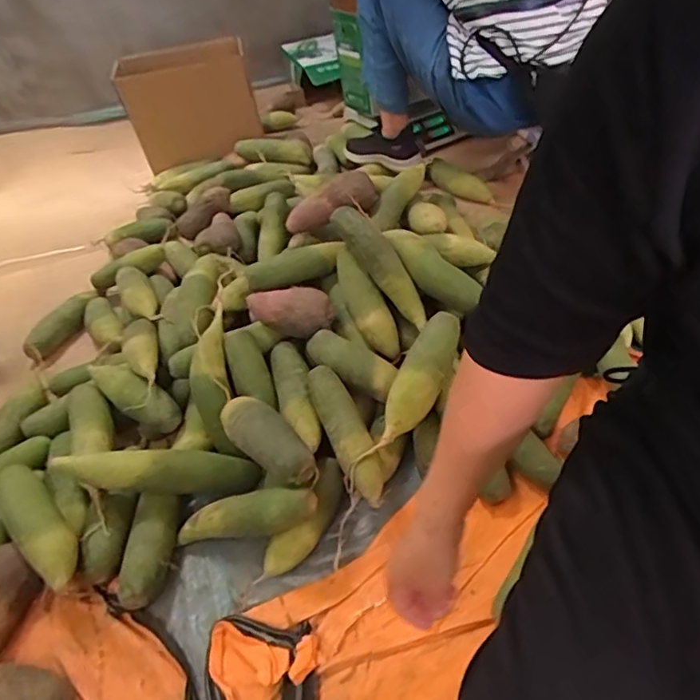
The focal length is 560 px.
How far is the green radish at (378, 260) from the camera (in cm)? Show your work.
Endpoints: (339, 208), (427, 320)
Actual size ≈ 21.7 cm
Size in the image = √((427 - 339)² + (320 - 208)²) = 142 px
Depth = focal length · actual size / size in the image = 560 · 21.7 / 142 = 85.6 cm
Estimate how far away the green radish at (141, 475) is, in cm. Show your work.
Endpoints: (50, 470), (259, 470)
Actual size ≈ 27.9 cm
Size in the image = 259 - 50 = 209 px
Depth = focal length · actual size / size in the image = 560 · 27.9 / 209 = 74.8 cm
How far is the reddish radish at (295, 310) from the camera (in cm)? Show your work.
Endpoints: (252, 320), (333, 307)
Actual size ≈ 12.8 cm
Size in the image = √((333 - 252)² + (320 - 307)²) = 82 px
Depth = focal length · actual size / size in the image = 560 · 12.8 / 82 = 87.4 cm
